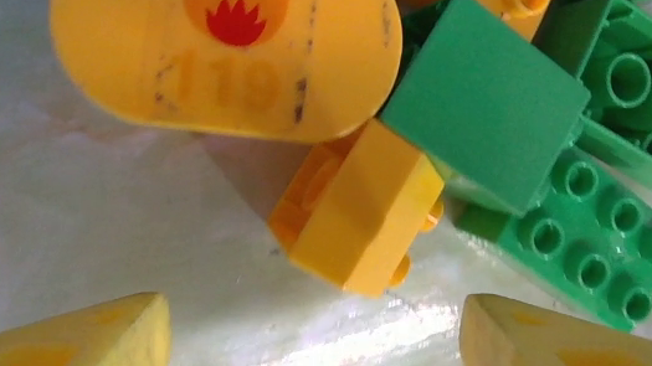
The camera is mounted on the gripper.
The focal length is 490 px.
If the green brick at (478,101) were exchanged with the flame sticker at (236,5), would the green brick at (478,101) have to travel leftward in the camera's view?
Answer: Yes.
Rotate this picture by 180°. Which side is the flame sticker at (236,5) on relative to the green brick at (478,101), left or right?
Answer: Right.
If you crop this photo from the top edge downward, is the green brick at (478,101) the last of the two to be cut away, compared with the flame sticker at (236,5)?
Answer: Yes.
